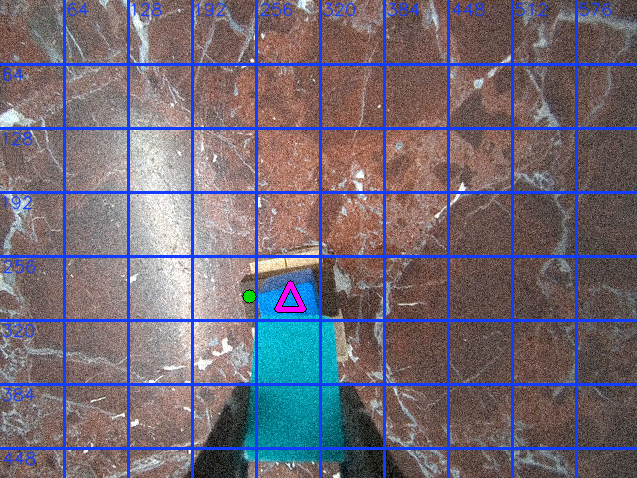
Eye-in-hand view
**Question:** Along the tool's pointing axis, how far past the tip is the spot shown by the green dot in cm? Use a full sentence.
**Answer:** The forward distance from the fingertips along the gripper's pointing direction to the spot shown by the green dot is 8 centimetres.

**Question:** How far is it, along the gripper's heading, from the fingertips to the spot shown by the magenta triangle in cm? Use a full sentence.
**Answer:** The gripper's remaining advance to be level with the spot shown by the magenta triangle is 5 centimetres.

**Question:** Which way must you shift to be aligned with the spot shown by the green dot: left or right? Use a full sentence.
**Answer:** In this image, the spot shown by the green dot sits on the gripper's left.

